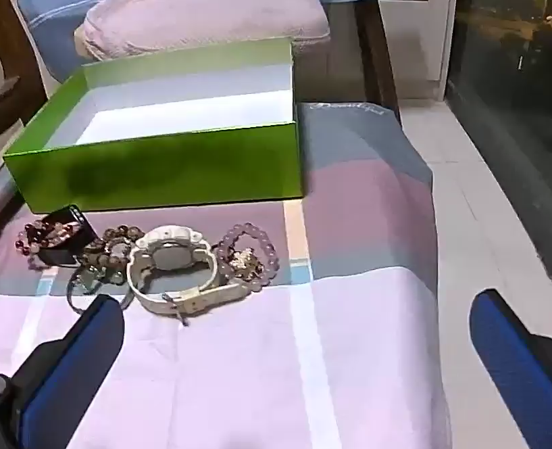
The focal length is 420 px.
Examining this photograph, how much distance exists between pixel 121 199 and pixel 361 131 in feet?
0.79

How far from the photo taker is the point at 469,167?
41.38 inches

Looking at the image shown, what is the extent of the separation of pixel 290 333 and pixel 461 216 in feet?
2.59

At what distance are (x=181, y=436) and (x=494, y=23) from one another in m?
1.18

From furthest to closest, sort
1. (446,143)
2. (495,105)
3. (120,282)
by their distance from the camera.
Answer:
1. (446,143)
2. (495,105)
3. (120,282)

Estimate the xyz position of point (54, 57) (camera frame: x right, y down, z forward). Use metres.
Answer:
(-0.587, -0.415, 0.910)

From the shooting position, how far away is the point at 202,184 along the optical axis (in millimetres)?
339

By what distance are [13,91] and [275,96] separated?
1.033ft

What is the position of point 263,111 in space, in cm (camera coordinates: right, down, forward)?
(-1.4, -12.6, 45.4)

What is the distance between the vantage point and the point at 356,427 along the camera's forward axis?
20.9 centimetres

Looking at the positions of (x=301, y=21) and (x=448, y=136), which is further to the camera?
(x=448, y=136)

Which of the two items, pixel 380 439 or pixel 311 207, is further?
pixel 311 207

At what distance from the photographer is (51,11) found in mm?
855

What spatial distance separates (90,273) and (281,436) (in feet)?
0.63

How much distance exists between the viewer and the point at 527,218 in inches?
34.13

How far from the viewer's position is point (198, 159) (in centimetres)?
32.2

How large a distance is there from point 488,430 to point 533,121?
0.70 meters

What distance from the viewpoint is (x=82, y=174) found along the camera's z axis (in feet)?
1.09

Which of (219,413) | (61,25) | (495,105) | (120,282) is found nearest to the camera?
(219,413)

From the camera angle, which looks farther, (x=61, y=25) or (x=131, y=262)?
(x=61, y=25)

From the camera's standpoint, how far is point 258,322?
0.27 m

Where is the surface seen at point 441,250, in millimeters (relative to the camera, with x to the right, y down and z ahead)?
(357, 62, 852)

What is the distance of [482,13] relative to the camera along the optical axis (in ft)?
3.22
